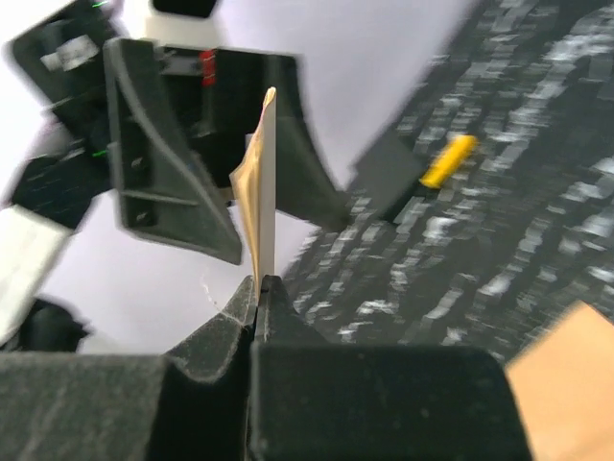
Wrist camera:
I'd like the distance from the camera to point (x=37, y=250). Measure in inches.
13.4
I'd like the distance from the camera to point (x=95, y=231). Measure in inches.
29.1
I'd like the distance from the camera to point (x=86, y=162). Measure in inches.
11.6
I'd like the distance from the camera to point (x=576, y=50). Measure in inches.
19.8
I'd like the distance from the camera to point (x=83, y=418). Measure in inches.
1.1
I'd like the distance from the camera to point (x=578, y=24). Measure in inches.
20.3
